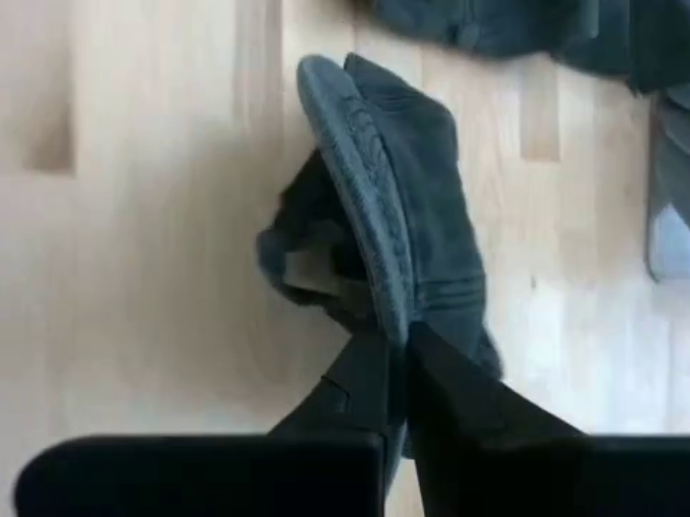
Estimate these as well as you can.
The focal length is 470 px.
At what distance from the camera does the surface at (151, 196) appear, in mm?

194 millimetres.

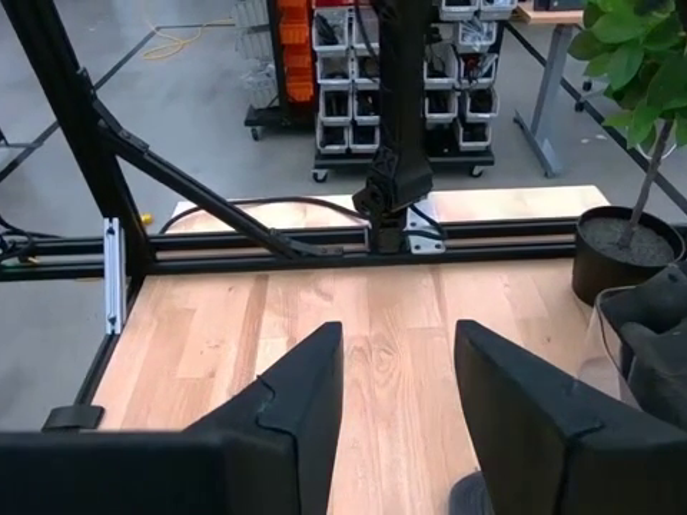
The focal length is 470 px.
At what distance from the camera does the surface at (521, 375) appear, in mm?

73 millimetres.

